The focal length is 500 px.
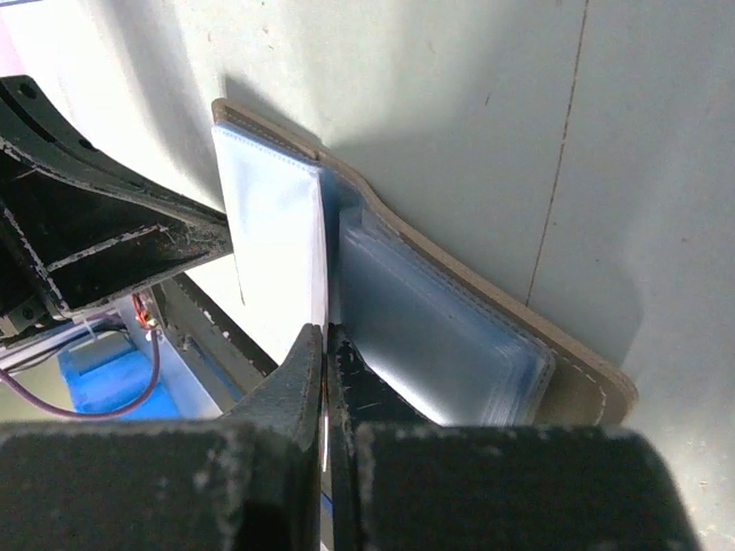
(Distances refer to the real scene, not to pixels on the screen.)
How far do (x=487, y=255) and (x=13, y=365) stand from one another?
858 mm

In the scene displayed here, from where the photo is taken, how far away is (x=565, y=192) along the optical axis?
0.091 m

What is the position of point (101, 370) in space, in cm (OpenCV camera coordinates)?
(-40.5, 14.4, 71.6)

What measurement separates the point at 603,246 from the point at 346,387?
2.08 inches

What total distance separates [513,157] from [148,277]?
6.64 inches

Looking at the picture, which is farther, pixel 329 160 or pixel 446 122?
pixel 329 160

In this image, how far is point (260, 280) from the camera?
0.665ft

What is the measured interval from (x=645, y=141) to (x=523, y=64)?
0.079 ft

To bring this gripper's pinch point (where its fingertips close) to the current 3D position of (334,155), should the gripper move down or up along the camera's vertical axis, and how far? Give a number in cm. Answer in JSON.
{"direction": "up", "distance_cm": 5.2}

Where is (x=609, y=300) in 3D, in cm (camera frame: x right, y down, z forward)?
(4.4, 0.4, 9.3)

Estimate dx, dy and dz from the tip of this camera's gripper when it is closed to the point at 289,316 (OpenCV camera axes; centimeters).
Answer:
(-1.8, -0.2, 4.7)

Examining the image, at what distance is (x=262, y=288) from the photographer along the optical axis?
204 millimetres

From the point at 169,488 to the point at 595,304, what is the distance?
0.086 meters

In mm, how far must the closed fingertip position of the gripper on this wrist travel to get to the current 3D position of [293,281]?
37

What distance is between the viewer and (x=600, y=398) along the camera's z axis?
10.1 cm

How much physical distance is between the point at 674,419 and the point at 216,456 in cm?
9.0

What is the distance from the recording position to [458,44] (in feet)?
0.313

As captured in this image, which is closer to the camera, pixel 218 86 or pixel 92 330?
pixel 218 86

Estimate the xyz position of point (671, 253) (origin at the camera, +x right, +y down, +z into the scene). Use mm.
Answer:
(48, -4, 81)

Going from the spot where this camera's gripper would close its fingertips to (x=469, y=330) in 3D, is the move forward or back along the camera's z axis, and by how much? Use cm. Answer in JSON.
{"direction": "back", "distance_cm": 3.6}

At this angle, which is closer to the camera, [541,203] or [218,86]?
[541,203]

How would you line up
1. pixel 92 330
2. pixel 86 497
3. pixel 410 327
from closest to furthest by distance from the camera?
pixel 86 497 < pixel 410 327 < pixel 92 330

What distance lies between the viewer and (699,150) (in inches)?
2.87

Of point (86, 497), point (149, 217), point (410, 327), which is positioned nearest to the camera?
point (86, 497)

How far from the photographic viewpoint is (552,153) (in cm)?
9.0

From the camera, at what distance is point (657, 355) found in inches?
3.56

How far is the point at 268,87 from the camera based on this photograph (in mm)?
154
